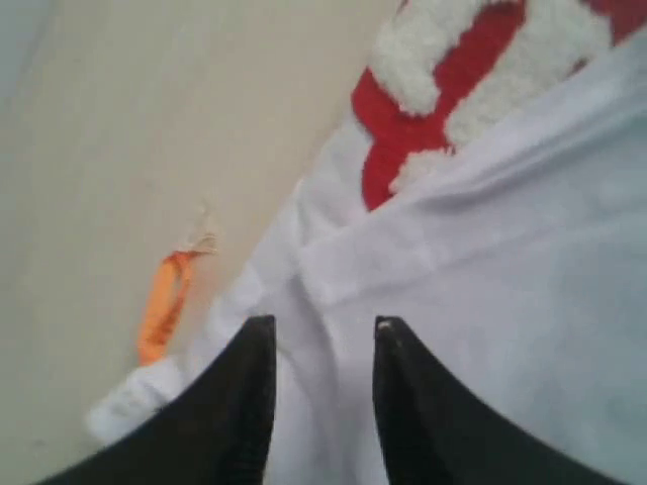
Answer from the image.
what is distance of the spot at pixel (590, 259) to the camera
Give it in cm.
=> around 13.0 centimetres
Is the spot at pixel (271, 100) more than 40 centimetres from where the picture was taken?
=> no
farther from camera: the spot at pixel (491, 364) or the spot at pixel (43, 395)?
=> the spot at pixel (43, 395)
